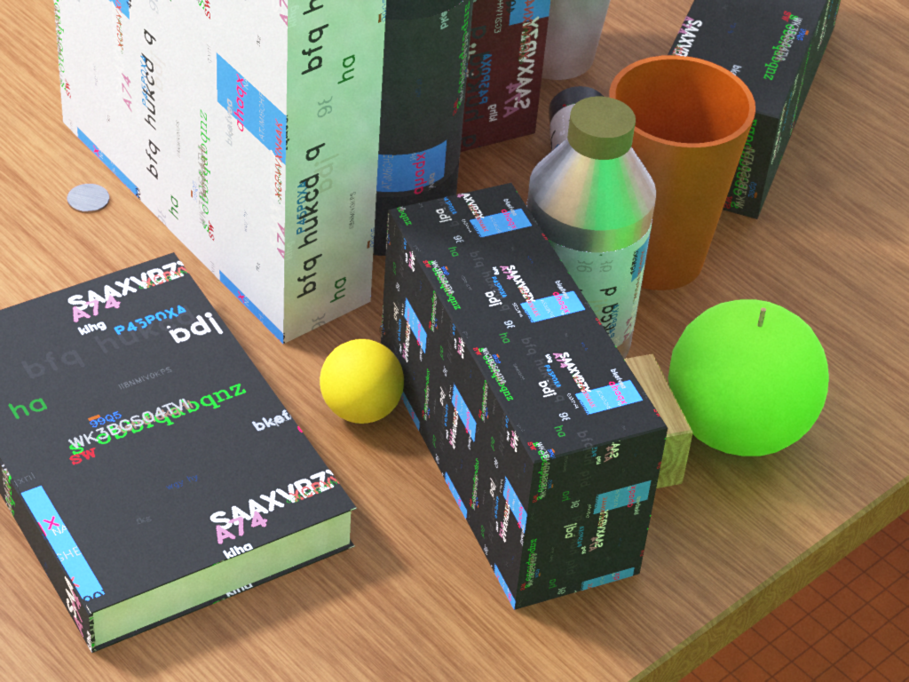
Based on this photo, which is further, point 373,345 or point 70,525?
point 373,345

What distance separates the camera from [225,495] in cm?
97.4

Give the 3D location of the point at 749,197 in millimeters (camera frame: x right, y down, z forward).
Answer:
(156, -76, 1163)

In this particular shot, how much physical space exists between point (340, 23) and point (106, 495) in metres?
0.232

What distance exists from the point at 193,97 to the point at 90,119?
0.131 meters

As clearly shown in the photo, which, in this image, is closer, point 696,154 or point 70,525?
point 70,525

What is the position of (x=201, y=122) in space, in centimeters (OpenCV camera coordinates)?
(-12.1, -10.5, 105.3)

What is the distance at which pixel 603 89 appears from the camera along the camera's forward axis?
124.4cm

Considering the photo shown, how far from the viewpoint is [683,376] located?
1.019 meters

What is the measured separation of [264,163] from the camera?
40.02 inches

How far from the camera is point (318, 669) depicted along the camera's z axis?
0.944 m

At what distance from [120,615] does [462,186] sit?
0.344 m

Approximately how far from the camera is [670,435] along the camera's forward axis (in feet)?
3.297

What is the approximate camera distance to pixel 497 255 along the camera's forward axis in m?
0.993

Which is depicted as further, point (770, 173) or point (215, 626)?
point (770, 173)

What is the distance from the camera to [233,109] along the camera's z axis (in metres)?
1.020

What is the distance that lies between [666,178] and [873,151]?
0.671 ft

